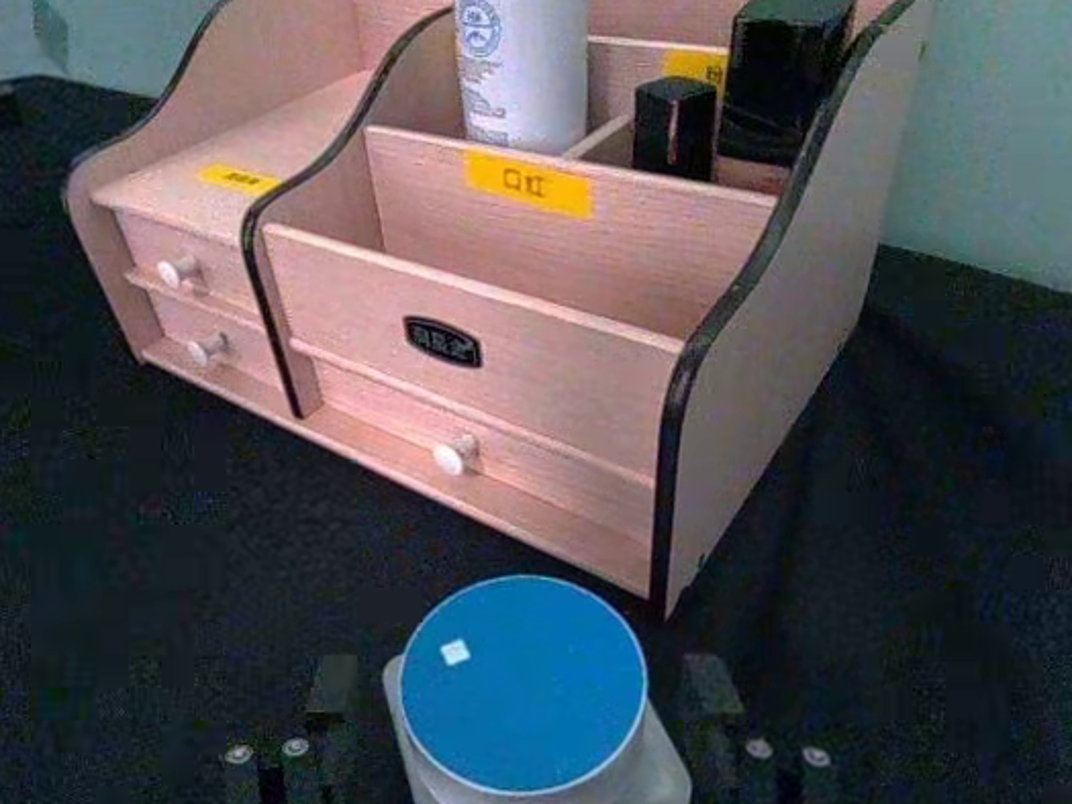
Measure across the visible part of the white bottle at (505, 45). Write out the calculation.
Real size ≈ 4.3 cm
Edge pixels: (458, 45), (587, 45)
Size in pixels = 587 - 458 = 129 px
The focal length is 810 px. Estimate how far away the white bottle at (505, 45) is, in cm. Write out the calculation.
Distance = focal length · real size / size in pixels = 810 · 4.3 / 129 = 27.0 cm
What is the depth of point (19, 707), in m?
0.246
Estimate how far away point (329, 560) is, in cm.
27.9
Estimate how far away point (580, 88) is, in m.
0.278
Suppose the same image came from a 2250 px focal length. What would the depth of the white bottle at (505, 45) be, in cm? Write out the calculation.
Distance = focal length · real size / size in pixels = 2250 · 4.3 / 129 = 75.0 cm
